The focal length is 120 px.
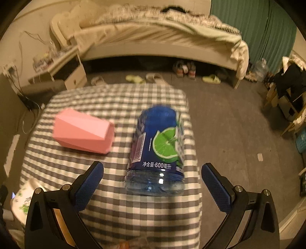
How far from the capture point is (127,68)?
1.265 metres

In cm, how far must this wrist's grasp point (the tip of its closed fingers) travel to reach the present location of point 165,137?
3.0

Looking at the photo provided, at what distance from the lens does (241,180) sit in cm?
60.1

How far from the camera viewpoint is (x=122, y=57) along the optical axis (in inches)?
49.36

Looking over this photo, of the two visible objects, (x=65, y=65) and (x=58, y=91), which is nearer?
(x=58, y=91)

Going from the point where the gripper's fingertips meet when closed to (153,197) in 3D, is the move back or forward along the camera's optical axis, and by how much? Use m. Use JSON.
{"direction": "forward", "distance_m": 0.022}

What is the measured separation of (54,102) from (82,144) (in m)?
0.235

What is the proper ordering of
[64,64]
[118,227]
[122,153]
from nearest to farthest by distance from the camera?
[118,227]
[122,153]
[64,64]

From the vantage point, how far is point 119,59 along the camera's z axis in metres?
1.268

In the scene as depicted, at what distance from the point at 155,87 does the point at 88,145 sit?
203 millimetres

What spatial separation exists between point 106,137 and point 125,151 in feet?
0.152

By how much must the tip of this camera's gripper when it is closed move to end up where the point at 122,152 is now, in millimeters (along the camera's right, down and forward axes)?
(-52, 3, 59)

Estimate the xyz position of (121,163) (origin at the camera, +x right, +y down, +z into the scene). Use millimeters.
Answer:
(-50, 55, 178)

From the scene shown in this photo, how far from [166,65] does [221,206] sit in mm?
1488

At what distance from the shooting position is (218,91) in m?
1.085

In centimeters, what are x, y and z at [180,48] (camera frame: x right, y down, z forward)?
(25.2, -74.2, 88.9)

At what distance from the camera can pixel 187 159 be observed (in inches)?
7.20

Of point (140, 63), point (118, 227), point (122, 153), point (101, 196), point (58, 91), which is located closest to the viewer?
point (118, 227)

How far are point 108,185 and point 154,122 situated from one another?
11.8 centimetres

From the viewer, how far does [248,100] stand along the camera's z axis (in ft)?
3.513

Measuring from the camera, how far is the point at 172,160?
12.1cm

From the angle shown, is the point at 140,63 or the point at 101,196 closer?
the point at 101,196

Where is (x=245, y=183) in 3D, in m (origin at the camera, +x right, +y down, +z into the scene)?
(0.675, 0.396, 0.584)

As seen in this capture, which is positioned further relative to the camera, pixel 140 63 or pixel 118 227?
pixel 140 63

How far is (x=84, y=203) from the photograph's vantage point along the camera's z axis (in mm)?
65

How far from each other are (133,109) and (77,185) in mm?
191

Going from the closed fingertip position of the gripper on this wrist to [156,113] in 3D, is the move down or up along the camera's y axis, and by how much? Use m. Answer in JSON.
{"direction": "up", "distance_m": 0.057}
